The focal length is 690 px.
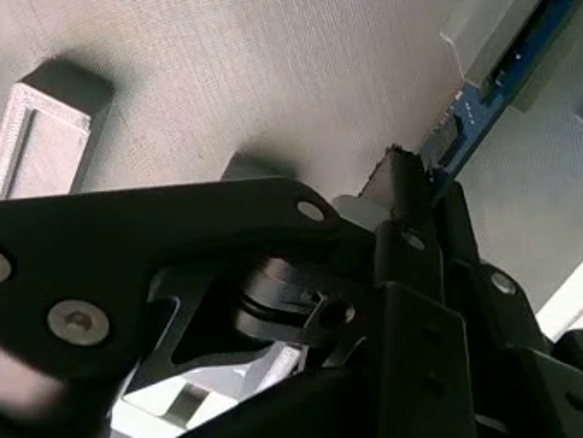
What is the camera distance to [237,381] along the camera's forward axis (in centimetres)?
20.3

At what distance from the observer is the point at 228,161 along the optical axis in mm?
169

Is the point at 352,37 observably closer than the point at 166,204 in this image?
No

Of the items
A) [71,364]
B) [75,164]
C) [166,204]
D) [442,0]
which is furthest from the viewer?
[75,164]

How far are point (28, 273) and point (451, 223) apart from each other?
0.274ft

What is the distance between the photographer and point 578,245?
16.7 centimetres

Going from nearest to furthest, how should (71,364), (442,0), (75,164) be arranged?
(71,364)
(442,0)
(75,164)

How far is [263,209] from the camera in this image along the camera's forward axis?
0.377 feet

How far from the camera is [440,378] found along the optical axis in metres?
0.086

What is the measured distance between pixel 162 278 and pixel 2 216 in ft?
0.069

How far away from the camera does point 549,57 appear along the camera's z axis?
0.127 meters

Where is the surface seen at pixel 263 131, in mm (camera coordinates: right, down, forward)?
(-6, -20, 164)

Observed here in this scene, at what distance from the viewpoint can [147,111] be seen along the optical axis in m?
0.165

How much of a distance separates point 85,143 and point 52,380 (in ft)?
0.320

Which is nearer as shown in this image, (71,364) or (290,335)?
(71,364)

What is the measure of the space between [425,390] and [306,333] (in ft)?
0.107

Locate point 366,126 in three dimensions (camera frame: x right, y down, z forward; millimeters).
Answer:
(18, -21, 159)

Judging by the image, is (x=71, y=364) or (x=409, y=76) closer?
(x=71, y=364)

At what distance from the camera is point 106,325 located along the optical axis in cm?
8.0

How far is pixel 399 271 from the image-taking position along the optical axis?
0.110 meters

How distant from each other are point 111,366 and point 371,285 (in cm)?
4.7

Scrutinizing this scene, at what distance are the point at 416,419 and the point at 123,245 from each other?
0.044 metres

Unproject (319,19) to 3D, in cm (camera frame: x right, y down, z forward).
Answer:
(0.6, -4.3, 14.9)
